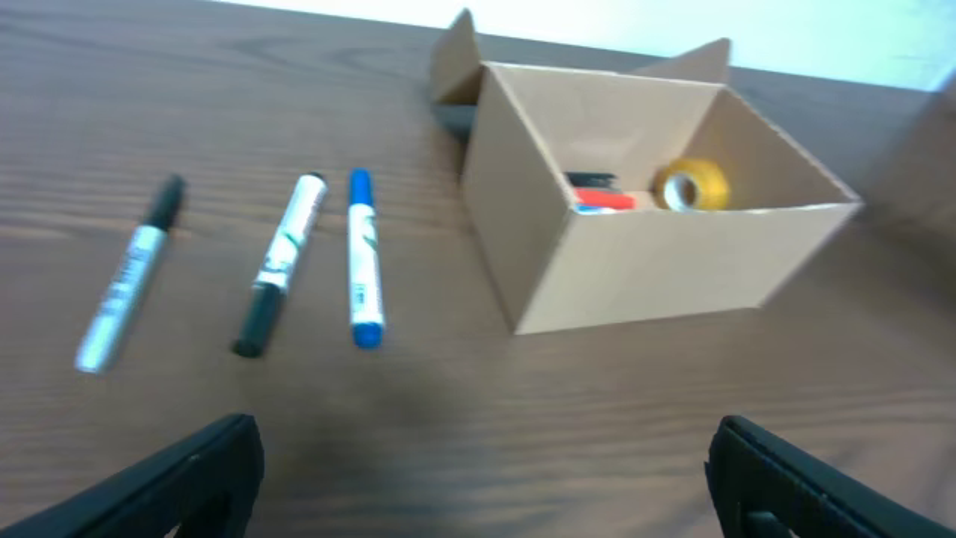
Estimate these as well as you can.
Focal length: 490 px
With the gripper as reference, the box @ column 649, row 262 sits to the right.
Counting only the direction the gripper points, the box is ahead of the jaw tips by 16.4 centimeters.
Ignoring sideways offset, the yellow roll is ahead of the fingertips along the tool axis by 29.5 centimeters.
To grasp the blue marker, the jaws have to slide left.
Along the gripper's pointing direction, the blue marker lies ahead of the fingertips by 19.8 centimeters.
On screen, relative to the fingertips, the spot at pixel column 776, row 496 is lower.
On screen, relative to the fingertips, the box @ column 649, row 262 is higher.
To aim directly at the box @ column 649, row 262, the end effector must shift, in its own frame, down.
